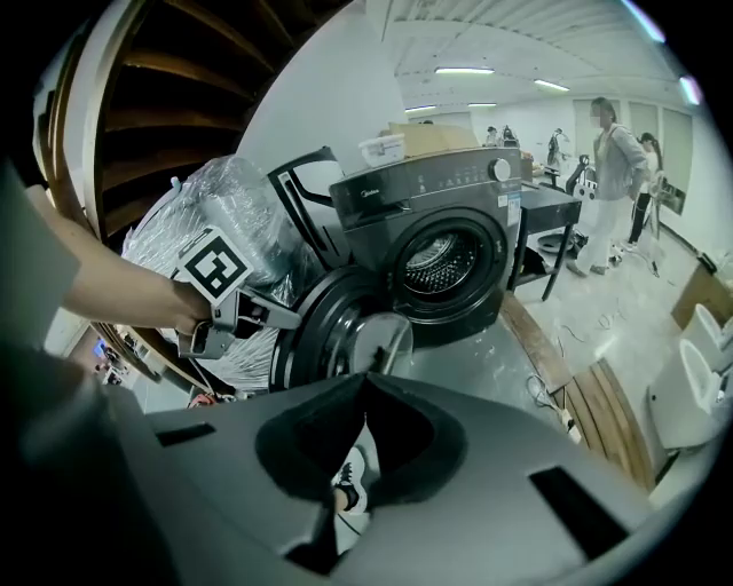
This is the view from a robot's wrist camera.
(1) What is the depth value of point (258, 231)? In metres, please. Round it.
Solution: 0.45
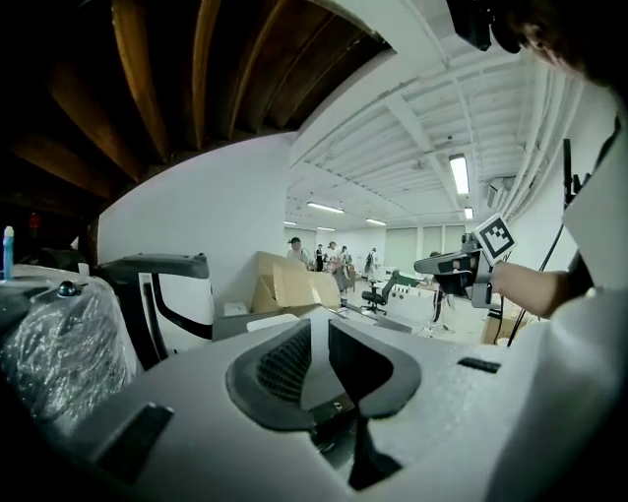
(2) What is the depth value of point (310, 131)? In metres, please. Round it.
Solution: 1.23
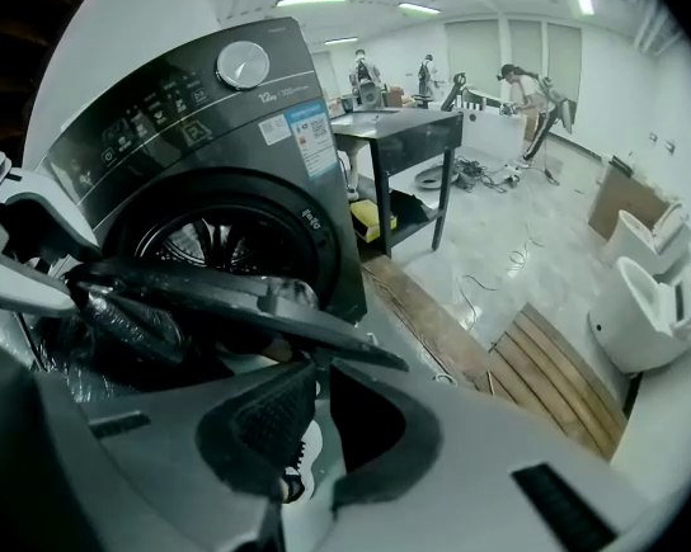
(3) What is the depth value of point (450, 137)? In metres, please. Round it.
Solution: 0.65
